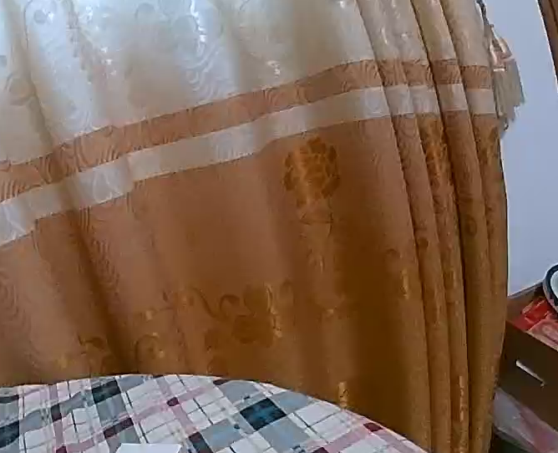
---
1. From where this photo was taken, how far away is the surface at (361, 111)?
about 0.573 m
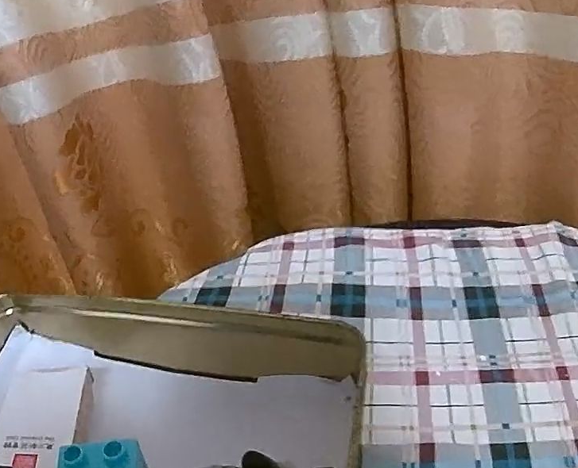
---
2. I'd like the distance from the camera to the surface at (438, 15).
about 0.304 m
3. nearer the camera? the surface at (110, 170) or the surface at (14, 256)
the surface at (110, 170)
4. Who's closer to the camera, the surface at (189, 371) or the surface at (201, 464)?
the surface at (201, 464)
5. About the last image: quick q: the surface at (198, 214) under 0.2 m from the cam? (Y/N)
N
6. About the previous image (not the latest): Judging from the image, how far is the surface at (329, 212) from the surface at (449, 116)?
about 0.208 m
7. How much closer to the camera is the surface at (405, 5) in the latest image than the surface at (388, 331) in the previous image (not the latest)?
0.346 m
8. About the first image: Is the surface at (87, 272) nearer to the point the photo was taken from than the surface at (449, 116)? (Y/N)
Y
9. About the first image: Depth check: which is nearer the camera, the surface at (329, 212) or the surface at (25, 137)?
the surface at (25, 137)
